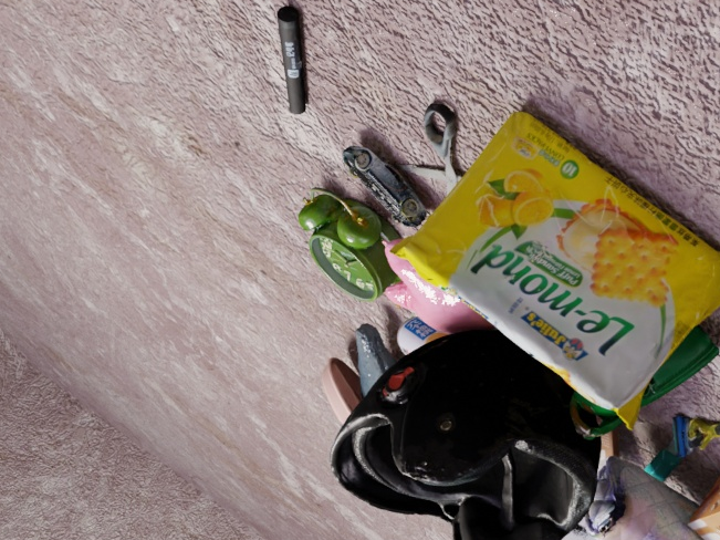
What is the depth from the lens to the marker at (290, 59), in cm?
97.8
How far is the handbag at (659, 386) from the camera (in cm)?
91.1
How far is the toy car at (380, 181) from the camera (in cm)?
102.4
